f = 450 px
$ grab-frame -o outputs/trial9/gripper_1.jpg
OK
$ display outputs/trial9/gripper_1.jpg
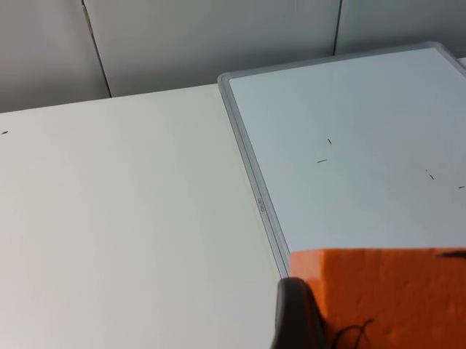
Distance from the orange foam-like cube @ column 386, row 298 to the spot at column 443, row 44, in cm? 84.0 centimeters.
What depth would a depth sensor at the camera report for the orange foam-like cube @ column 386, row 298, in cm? 10.4 centimeters.
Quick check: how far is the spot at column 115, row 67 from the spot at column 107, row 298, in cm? 41.9 centimeters.
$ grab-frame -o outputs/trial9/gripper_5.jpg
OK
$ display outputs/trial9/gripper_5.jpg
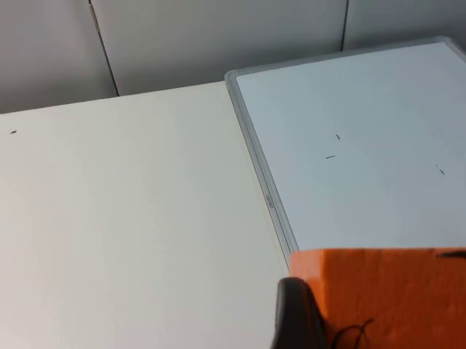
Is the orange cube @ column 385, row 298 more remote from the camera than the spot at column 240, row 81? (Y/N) N.
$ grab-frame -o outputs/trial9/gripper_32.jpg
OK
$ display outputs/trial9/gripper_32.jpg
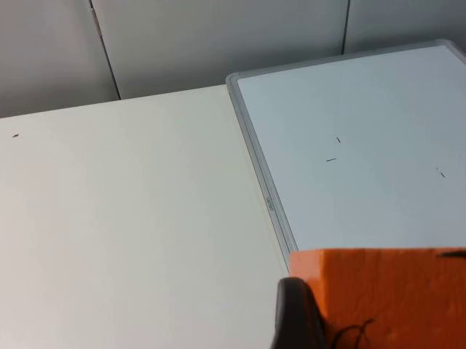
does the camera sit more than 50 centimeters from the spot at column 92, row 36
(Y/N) Y.
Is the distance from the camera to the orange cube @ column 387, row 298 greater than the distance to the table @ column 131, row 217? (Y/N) N.
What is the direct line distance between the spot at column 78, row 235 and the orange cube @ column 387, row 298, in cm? 48.5 centimeters.
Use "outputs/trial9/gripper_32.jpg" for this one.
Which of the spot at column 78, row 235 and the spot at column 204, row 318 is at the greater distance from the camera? The spot at column 78, row 235.
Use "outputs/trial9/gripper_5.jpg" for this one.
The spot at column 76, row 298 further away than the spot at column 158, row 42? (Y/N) N.
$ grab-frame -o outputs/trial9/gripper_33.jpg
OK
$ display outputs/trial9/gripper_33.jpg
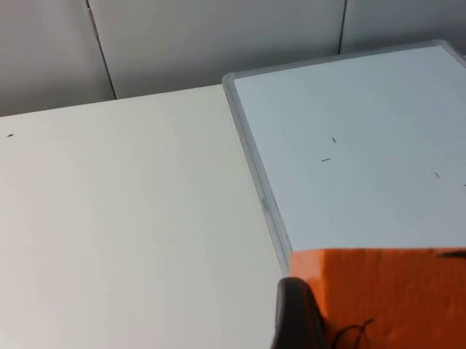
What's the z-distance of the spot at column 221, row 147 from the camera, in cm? 62.6 centimeters.
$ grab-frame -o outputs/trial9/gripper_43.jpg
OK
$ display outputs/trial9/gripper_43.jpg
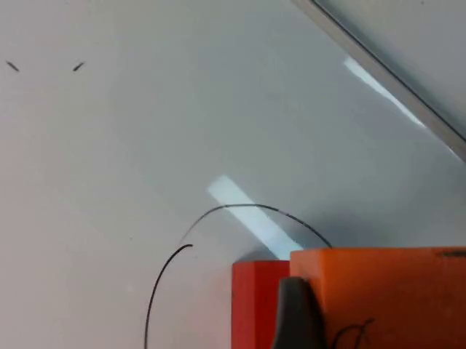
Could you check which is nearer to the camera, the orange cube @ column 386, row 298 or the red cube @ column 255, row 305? The orange cube.
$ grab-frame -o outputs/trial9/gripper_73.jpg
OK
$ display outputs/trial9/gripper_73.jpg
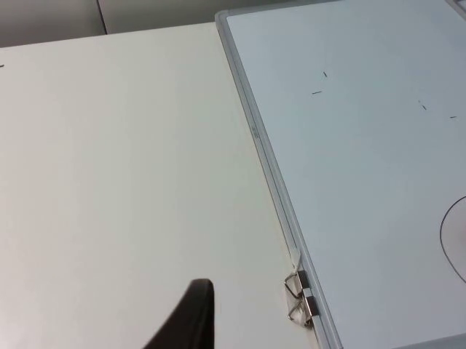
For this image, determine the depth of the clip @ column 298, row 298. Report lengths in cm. 41.0 centimeters.
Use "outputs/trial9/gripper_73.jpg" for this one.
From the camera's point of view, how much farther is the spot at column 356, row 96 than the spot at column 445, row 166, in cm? 8.4 centimeters.
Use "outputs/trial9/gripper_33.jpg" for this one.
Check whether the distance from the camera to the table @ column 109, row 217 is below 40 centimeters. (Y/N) N.
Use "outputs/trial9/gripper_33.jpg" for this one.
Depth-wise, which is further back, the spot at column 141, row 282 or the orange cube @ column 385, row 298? The spot at column 141, row 282.
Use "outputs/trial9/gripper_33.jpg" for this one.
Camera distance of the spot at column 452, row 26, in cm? 79.2 centimeters.
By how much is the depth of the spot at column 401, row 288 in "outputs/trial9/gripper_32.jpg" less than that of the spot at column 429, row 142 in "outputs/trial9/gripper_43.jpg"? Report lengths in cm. 20.7 centimeters.
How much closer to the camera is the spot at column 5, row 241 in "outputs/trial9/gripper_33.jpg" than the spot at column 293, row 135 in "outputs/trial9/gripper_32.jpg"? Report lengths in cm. 9.5 centimeters.
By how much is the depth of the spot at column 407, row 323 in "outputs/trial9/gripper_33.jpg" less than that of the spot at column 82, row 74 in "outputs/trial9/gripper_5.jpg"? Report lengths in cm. 63.7 centimeters.
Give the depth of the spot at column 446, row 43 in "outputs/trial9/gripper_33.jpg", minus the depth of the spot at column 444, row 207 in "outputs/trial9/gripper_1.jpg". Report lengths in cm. 23.8 centimeters.
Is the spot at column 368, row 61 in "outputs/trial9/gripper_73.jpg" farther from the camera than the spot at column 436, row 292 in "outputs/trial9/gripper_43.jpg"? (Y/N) Y.
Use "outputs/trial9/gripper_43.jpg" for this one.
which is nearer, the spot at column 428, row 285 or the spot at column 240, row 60 The spot at column 428, row 285.
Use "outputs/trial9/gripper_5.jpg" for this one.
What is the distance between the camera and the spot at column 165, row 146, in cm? 62.8 centimeters.
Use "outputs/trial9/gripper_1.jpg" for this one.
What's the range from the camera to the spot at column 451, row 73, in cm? 71.7 centimeters.
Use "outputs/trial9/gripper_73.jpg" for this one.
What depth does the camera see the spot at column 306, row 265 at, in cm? 42.8 centimeters.
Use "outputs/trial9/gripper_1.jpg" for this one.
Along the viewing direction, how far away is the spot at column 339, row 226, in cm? 51.3 centimeters.
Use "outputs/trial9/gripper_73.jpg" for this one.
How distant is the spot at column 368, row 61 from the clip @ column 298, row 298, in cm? 38.4 centimeters.
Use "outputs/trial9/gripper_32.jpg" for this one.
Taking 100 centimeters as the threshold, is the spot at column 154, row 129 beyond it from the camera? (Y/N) N.
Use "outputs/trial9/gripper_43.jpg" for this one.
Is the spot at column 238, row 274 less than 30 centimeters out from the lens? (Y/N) Y.
